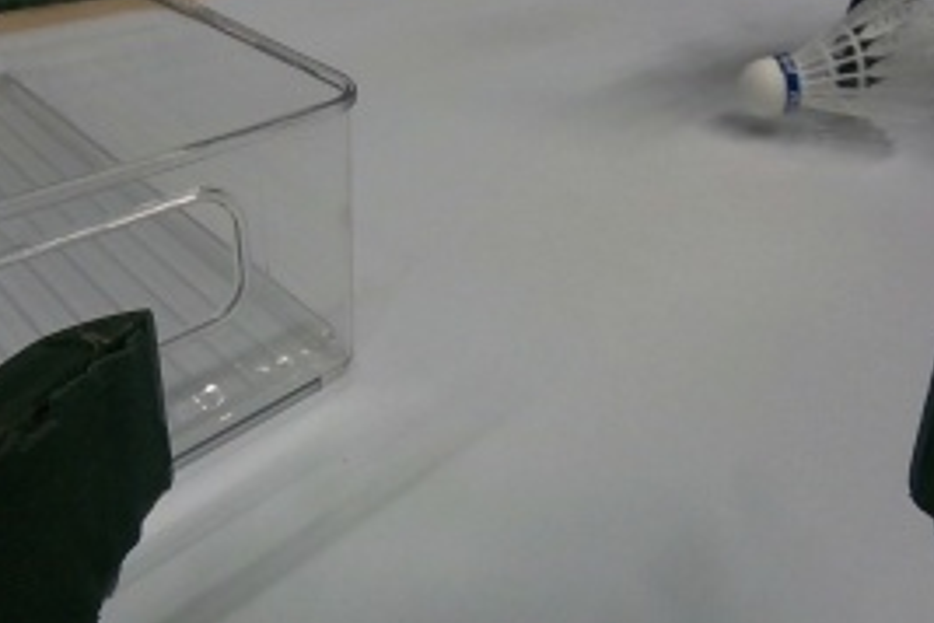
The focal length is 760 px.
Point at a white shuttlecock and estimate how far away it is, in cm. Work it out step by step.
Position in the image: (872, 71)
Edge pixels: (829, 32), (883, 122)
Apparent size = √((883 − 829)² + (122 − 32)²) = 105 px
Physical size ≈ 4.7 cm
Depth = focal length × physical size / apparent size = 760 × 4.7 / 105 = 34.0 cm
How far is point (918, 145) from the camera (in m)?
0.359
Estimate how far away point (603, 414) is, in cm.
20.3
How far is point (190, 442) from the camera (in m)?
0.177
